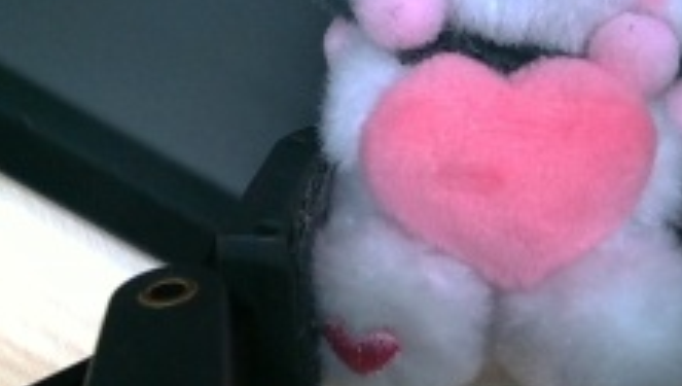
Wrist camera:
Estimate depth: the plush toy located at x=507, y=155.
5.9 centimetres
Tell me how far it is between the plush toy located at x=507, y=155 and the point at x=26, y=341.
11.9 centimetres
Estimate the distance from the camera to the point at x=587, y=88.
5.9 centimetres
